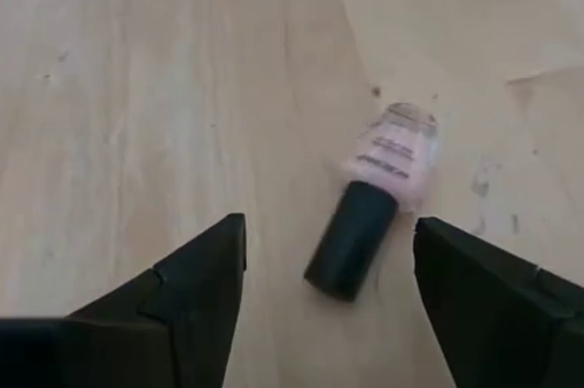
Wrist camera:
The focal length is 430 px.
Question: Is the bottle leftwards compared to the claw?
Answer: No

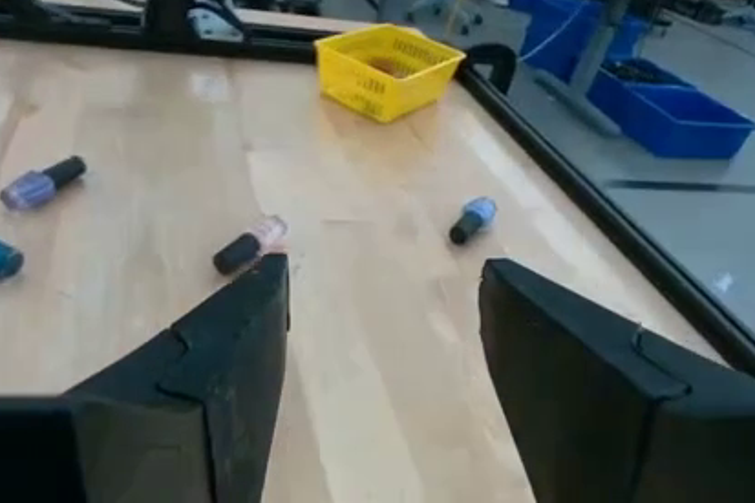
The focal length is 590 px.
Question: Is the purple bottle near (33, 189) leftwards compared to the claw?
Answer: Yes

